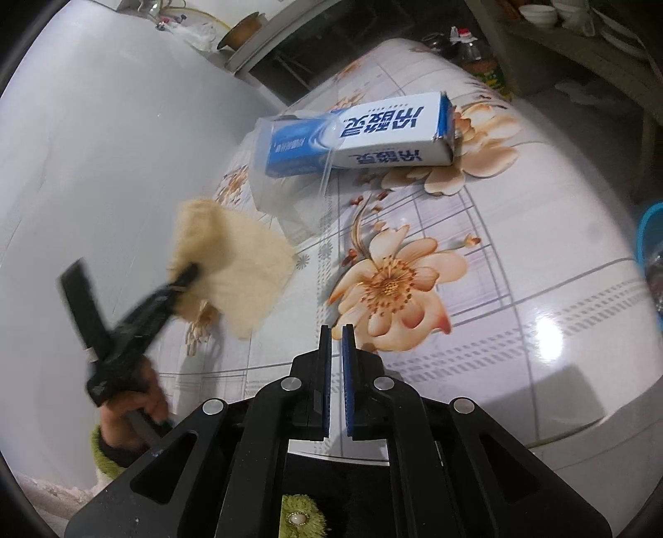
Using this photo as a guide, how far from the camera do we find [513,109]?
0.14 meters

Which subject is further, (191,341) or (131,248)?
(131,248)

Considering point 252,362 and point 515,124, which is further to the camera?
point 252,362

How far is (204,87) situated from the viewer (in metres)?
0.68

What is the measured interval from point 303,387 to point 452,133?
168mm

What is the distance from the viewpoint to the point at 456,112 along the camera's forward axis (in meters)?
0.17

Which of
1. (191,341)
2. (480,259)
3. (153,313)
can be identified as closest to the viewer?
(480,259)

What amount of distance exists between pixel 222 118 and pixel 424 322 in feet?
3.13

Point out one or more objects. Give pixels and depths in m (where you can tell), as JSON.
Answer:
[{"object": "clear plastic container", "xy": [286, 182]}, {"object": "blue-and-white carton", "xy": [365, 133], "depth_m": 0.161}]

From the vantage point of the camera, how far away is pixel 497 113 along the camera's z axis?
142 mm

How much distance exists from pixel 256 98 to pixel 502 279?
1242 millimetres

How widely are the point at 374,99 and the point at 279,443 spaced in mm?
363

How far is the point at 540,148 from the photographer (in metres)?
0.11

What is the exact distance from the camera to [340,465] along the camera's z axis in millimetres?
110

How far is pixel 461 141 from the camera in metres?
0.15

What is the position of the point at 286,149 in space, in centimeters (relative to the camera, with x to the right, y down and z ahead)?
(-4.9, -11.5, 21.6)

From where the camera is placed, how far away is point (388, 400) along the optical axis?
7.0 cm

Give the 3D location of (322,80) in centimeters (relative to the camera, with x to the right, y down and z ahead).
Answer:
(-10.2, -119.8, 126.2)
